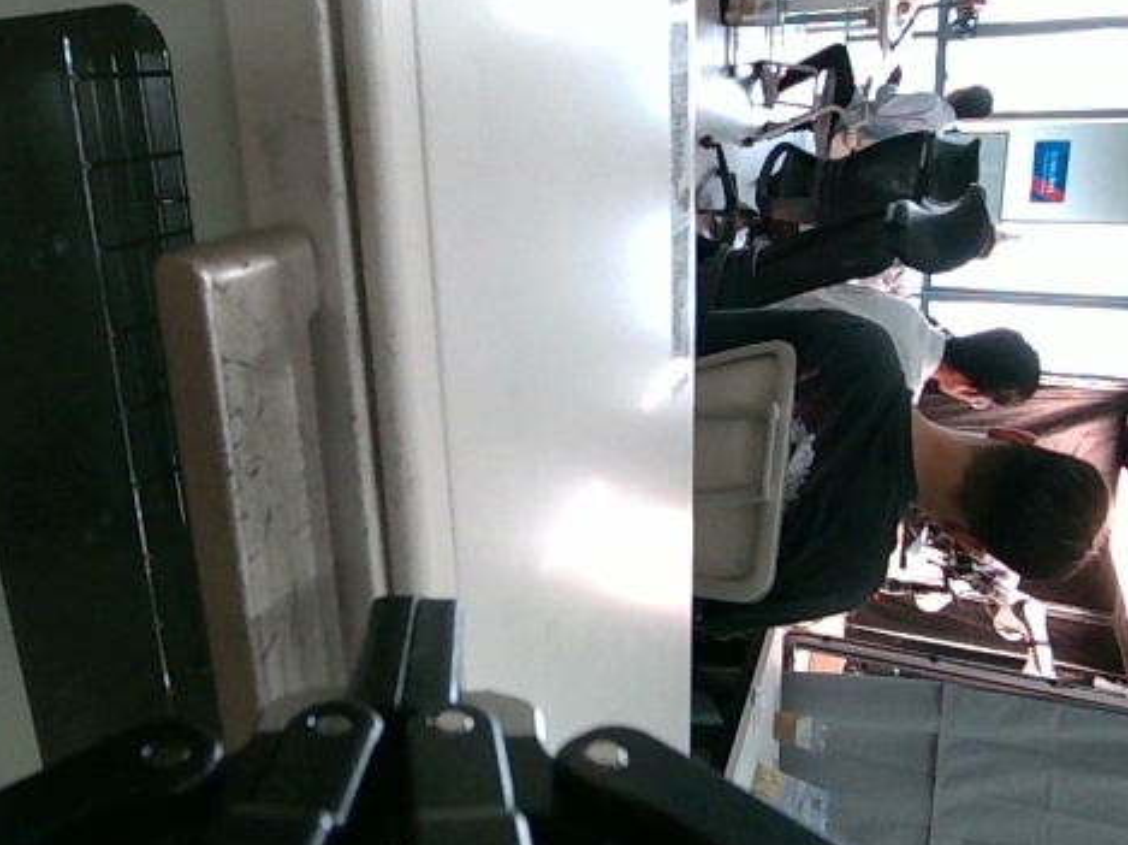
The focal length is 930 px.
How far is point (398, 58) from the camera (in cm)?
15.4
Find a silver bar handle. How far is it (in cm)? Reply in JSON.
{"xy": [248, 463], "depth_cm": 15.4}
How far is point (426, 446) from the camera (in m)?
0.171
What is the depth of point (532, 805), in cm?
10.0
